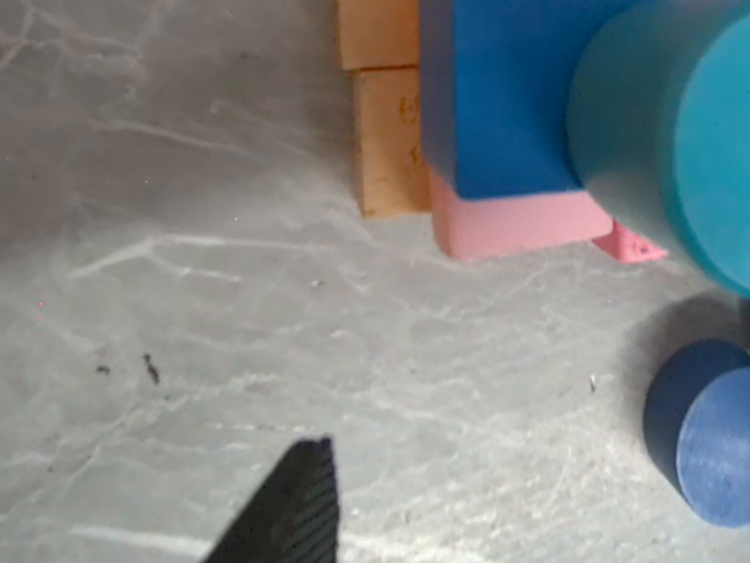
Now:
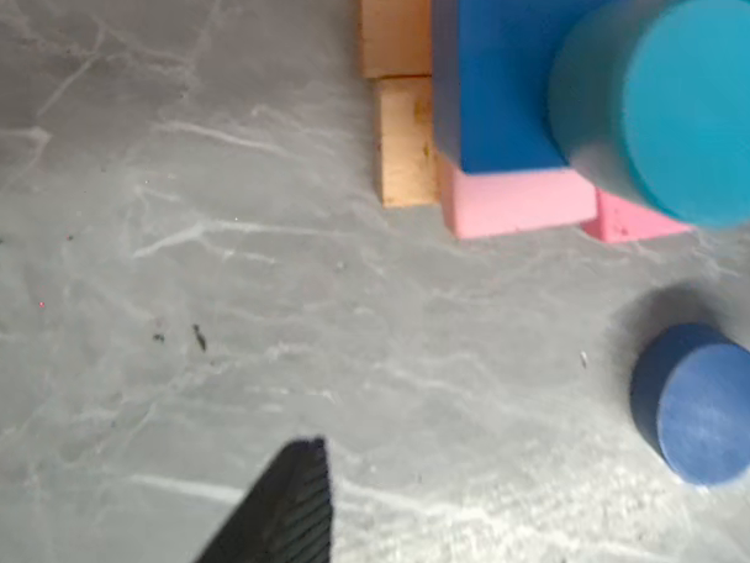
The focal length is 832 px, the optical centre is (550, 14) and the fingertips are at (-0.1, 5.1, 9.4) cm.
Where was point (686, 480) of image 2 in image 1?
[706, 518]
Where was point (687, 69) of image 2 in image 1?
out of view
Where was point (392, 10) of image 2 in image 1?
out of view
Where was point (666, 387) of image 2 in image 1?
[687, 418]
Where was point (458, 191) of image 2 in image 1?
[453, 212]
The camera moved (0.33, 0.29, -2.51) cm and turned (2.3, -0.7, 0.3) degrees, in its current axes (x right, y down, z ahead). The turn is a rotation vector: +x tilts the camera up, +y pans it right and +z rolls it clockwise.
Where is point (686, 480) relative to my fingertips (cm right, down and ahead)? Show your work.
In image 1: (706, 518)
Lens distortion: small
Corrected for the turn = (706, 518) rotated by (-2.3, 0.7, -0.3) degrees = (724, 565)
Shift in y = 565 − 480 = 85 px
Pixels from centre = 565 − 14 = 551 px
Depth = (focal length × move down − pixels from centre × move ahead) ÷ shift = (832 × 0.29 − 551 × (-2.51)) ÷ 85 = (241.28 − (-1383.01)) ÷ 85 = 1624.29 ÷ 85 = 19.1 cm
Right of the camera ≈ 3.1 cm
Down from the camera ≈ 10.0 cm
From the fingertips = (right, down, depth) − fingertips = (3.1, 10.0, 19.1) − (-0.1, 5.1, 9.4) = (3.2, 4.9, 9.7) cm
Would closing now pinch that exact spot? no
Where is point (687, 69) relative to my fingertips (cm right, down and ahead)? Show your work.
In image 1: out of view, so can't triangulate
Depth by eye ≈ 10.8 cm
Right of the camera = (x − centre x) × depth ÷ focal length = (687 − 550) × 10.8 ÷ 832 = 1.8 cm
Down from the camera = (y − centre y) × depth ÷ focal length = (69 − 14) × 10.8 ÷ 832 = 0.7 cm
From the fingertips = (right, down, depth) − fingertips = (1.8, 0.7, 10.8) − (-0.1, 5.1, 9.4) = (1.9, -4.4, 1.4) cm
Would closing now pinch that exact spot? no
